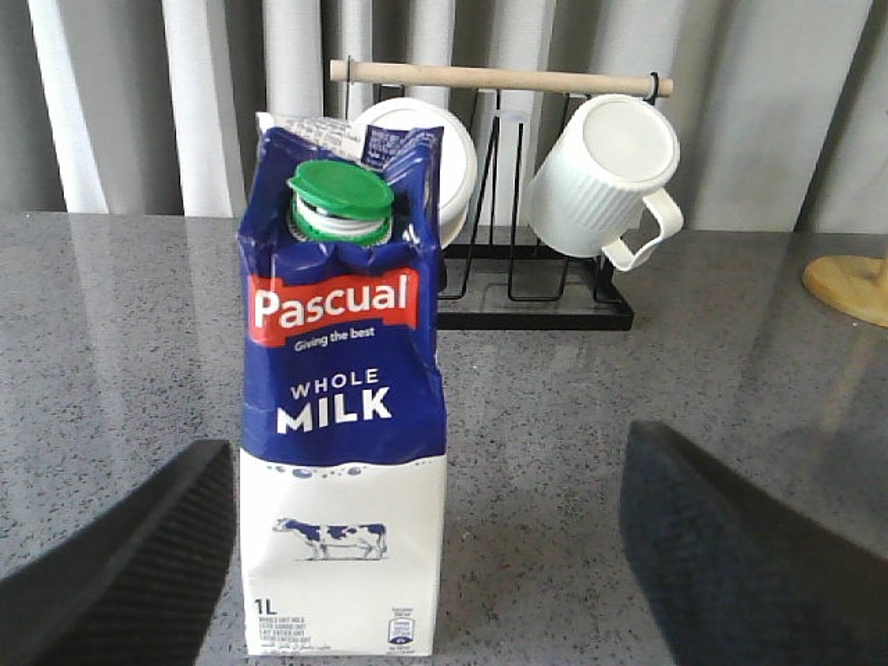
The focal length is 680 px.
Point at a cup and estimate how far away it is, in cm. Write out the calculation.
Pixel: (612, 160)
Edges: (574, 256), (661, 116)
Apparent size = √((661 − 574)² + (256 − 116)²) = 165 px
Real size ≈ 11.4 cm
Distance = focal length × real size ÷ apparent size = 680 × 11.4 ÷ 165 = 47.0 cm
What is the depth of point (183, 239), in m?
0.607
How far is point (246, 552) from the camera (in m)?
0.238
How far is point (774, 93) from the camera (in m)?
0.646
